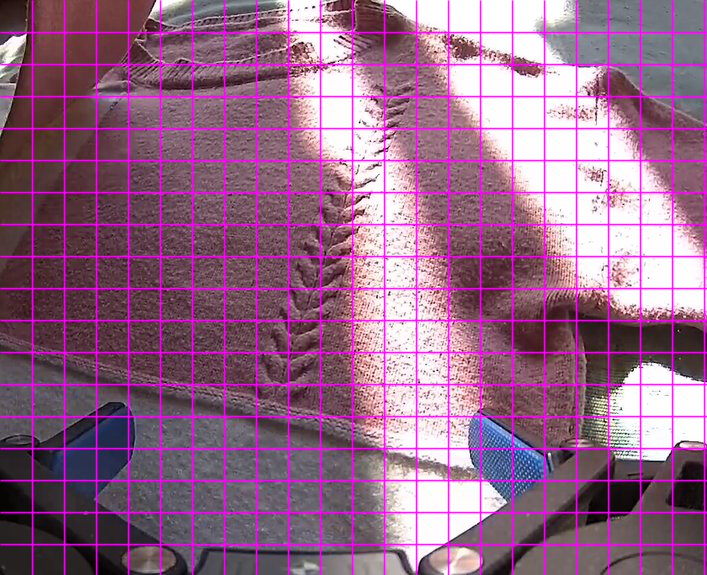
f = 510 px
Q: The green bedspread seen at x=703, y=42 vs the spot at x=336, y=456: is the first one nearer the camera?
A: No.
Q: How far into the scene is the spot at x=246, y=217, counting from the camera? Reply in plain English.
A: The spot at x=246, y=217 sits about 23.4 cm away.
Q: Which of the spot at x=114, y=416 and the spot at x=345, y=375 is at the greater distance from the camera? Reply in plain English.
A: The spot at x=345, y=375 lies farther out.
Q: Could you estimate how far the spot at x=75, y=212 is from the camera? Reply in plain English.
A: Around 25.3 cm.
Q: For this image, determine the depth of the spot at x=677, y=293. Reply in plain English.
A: I'd estimate 18.9 cm.
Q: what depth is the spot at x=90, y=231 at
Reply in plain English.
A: 24.3 cm from the camera.
